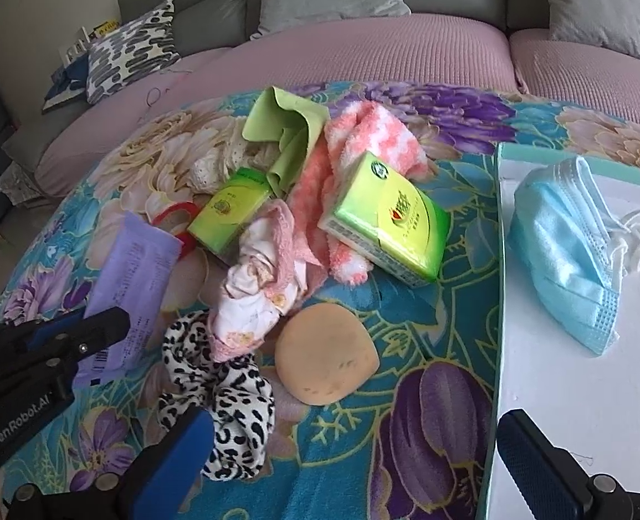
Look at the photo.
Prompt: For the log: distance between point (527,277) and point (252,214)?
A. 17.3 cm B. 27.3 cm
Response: A

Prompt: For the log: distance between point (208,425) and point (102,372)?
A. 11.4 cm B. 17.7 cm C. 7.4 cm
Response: A

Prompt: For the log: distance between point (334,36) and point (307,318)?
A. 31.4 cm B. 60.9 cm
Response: B

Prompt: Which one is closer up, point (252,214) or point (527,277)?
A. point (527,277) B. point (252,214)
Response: A

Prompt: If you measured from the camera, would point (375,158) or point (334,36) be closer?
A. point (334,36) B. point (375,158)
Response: B

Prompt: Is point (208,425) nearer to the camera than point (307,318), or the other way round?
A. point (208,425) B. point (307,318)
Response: A

